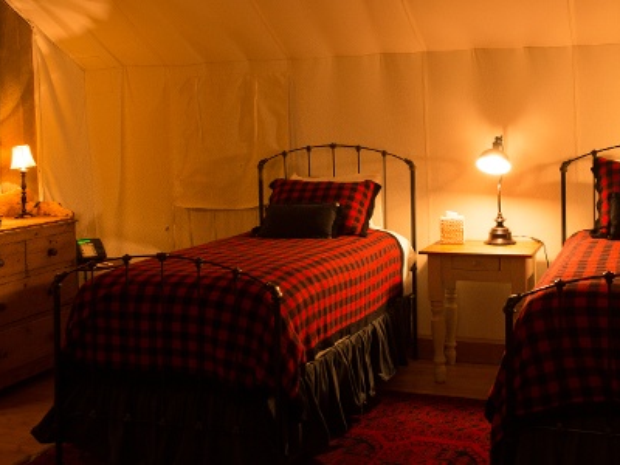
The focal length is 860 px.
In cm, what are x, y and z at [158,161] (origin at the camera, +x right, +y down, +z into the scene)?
(-92, -43, 534)

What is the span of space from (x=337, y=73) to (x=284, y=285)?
2.07 meters

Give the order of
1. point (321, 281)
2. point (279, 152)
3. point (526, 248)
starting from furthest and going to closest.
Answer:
point (279, 152) > point (526, 248) > point (321, 281)

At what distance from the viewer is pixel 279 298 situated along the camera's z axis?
2.85 metres

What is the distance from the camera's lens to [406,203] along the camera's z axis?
4.72 metres

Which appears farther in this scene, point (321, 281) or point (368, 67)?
point (368, 67)

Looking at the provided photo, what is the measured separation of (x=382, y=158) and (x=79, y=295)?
2.11 metres

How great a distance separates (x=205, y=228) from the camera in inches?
207

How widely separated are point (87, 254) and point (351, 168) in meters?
1.60

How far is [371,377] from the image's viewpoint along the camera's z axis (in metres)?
3.79

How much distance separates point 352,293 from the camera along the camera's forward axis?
3662 millimetres

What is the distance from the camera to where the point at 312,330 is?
321 centimetres

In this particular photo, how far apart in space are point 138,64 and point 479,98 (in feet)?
6.92

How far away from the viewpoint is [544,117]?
14.4 feet

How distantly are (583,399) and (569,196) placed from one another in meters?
2.08

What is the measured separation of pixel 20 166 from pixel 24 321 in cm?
86

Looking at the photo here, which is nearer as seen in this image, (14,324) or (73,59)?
(14,324)

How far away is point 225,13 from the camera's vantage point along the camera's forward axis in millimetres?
4680

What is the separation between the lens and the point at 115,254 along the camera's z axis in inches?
217

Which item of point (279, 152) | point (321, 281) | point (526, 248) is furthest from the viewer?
point (279, 152)

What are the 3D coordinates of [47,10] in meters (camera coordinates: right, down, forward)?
(-1.47, -1.24, 4.90)

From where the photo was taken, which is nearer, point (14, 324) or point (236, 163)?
point (14, 324)

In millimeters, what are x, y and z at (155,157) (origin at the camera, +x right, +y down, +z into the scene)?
(-944, -461, 5337)
